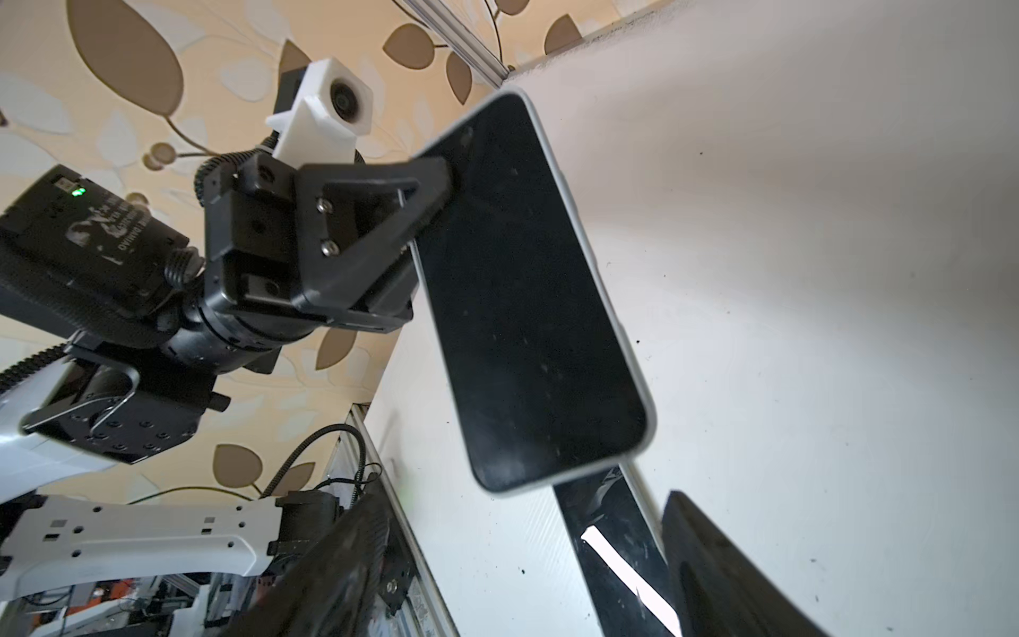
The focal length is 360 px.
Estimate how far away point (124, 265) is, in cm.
17.2
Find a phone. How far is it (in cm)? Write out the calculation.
Position in the image: (546, 383)
Edge pixels: (464, 118), (574, 476)
Size in pixels = sqrt((574 - 464)^2 + (476 - 118)^2) = 375 px
True size ≈ 14.7 cm
Depth = focal length * true size / size in pixels = 360 * 14.7 / 375 = 14.1 cm
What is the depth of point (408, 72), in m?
0.689
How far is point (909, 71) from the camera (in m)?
0.237
